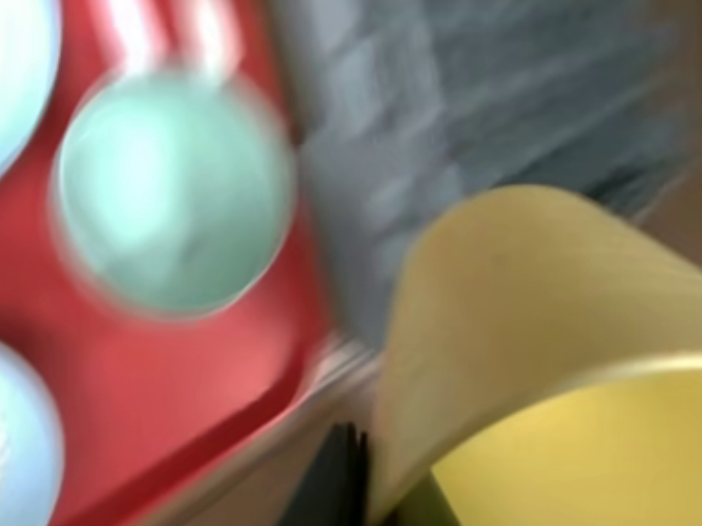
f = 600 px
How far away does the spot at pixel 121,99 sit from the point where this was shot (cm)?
around 28.7 cm
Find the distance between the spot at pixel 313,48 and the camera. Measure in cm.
around 34.5 cm
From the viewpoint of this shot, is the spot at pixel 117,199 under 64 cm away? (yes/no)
yes
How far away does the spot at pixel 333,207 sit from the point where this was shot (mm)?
around 384 mm
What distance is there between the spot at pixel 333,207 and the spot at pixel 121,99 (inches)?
around 5.7 in
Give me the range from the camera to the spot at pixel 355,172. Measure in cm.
around 36.1 cm
